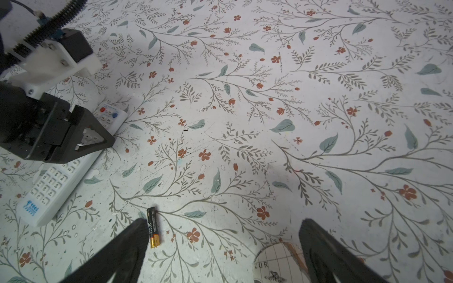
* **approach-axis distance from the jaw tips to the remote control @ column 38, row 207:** 9.6 cm
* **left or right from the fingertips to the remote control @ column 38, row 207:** left
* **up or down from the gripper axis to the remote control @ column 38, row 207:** down
